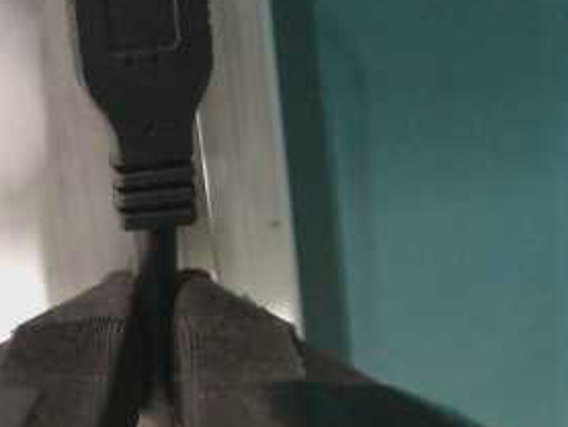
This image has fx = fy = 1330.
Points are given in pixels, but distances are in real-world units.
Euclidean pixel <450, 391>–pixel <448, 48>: 57 millimetres.
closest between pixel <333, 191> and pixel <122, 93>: Pixel <122, 93>.
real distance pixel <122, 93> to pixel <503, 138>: 74 millimetres.
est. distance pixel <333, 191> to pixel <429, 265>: 21 millimetres.
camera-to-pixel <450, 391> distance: 219 millimetres.
